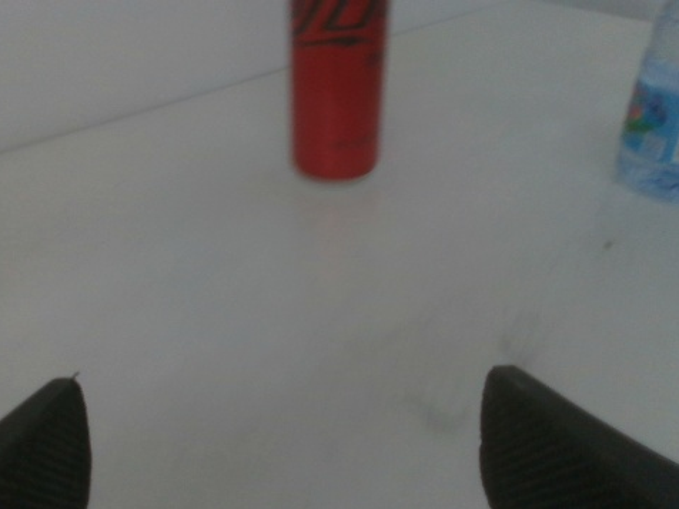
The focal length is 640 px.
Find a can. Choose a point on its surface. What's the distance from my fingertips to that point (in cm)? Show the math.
Where the fingertips would meet: at (287, 415), depth ~ 11.9 cm
Can: at (337, 86), depth ~ 36.2 cm
Forward = object depth - fingertip depth = 36.2 - 11.9 = 24.3 cm
Right of the fingertips ~ 3.6 cm
Down from the fingertips ~ -12.6 cm
Straight-line distance = sqrt(forward**2 + right**2 + down**2) = sqrt(24.3**2 + 3.6**2 + (-12.6)**2) = 27.6 cm
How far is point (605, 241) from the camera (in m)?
0.338
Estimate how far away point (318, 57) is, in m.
0.354
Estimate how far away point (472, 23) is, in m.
0.649
